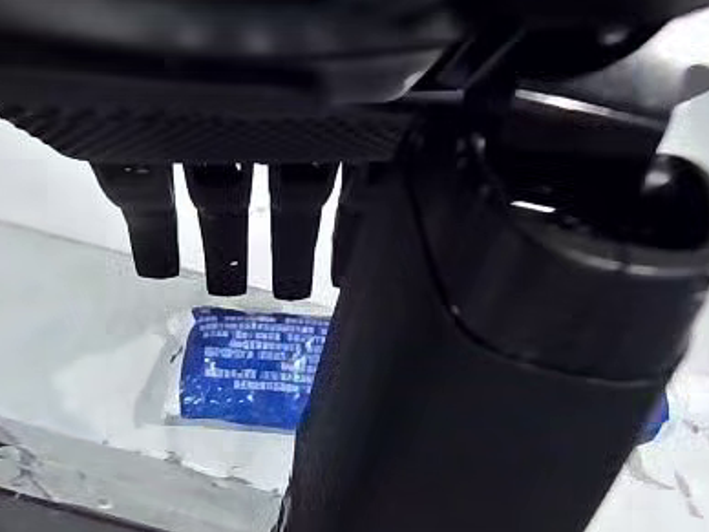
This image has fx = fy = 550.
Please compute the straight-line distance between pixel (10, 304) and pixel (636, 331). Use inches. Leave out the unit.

10.0

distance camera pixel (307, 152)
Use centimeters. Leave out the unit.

7.4

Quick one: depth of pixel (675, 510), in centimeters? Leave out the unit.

22.0

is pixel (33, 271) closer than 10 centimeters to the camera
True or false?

false

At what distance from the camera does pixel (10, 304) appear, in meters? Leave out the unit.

0.233

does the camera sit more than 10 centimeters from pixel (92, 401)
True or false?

true

